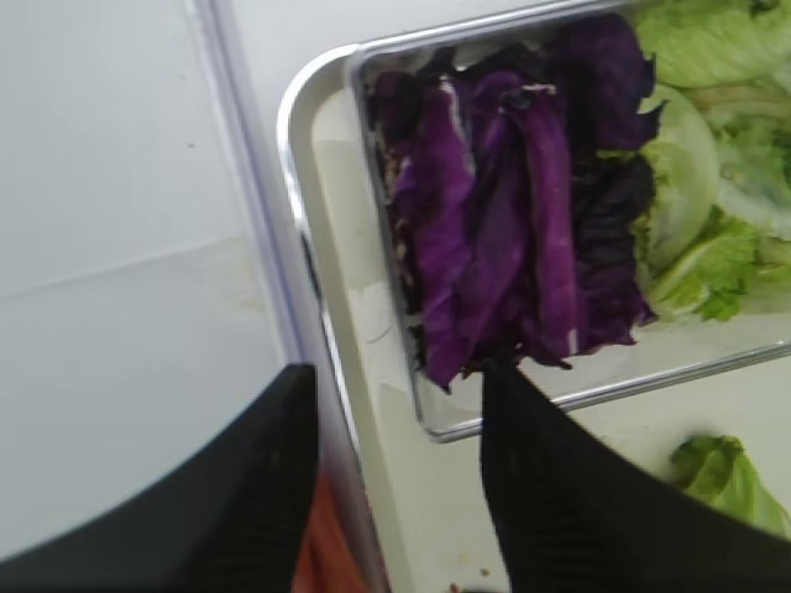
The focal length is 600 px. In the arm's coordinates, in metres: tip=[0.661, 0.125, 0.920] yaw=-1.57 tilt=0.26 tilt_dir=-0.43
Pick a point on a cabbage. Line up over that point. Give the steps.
Cabbage: at (494, 222)
Going straight down, the gripper lands at: (361, 293)
Offset right in the picture ≈ 0.047 m
Offset up in the picture ≈ 0.030 m
Picture right, in the arm's axes = (cos(yaw), sin(yaw)) = (cos(-1.57), sin(-1.57)) = (0.001, -1.000)
Picture up, in the arm's axes = (-sin(yaw), cos(yaw)) = (1.000, 0.001)
Move = offset right · picture right + offset up · picture up = 0.047 · (0.001, -1.000) + 0.030 · (1.000, 0.001) = (0.030, -0.047) m
New position = tip + move = (0.661, 0.125) + (0.030, -0.047) = (0.691, 0.078) m
Length of the move = √(0.030² + (-0.047)²) = 0.056 m
Lined up to begin with (within 0.02 m)? 0.056 ≥ 0.02, so no
